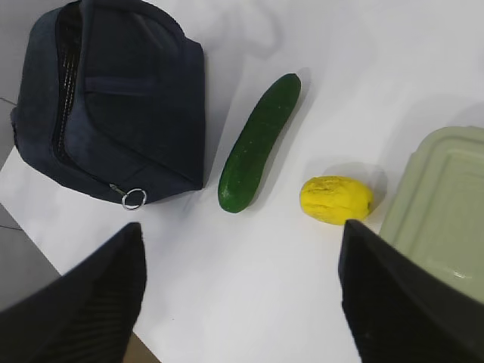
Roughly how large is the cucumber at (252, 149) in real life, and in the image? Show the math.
Real size ≈ 17.3 cm
Edges: (225, 210), (287, 74)
Size in the image = √((287 - 225)² + (210 - 74)²) = 149 px
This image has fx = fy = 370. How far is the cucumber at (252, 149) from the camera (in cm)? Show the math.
Distance = focal length × real size / size in the image = 370 × 17.3 / 149 = 43.0 cm
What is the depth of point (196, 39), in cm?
58.7
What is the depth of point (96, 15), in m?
0.386
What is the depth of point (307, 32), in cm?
47.1
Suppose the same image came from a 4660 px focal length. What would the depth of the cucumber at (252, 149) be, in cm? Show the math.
Distance = focal length × real size / size in the image = 4660 × 17.3 / 149 = 541.1 cm
